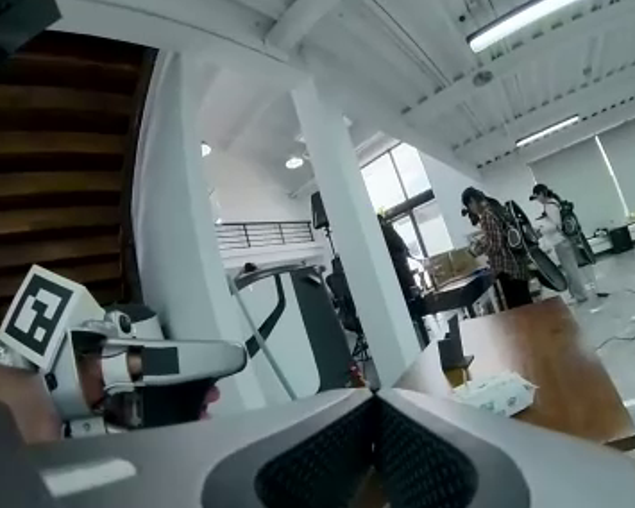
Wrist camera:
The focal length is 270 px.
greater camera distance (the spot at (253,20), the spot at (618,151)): The spot at (618,151).
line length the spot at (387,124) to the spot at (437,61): 0.83 m.
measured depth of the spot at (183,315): 1.47 m.
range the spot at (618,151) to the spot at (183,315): 6.37 m.
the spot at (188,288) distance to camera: 1.34 m.
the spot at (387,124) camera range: 2.68 m.
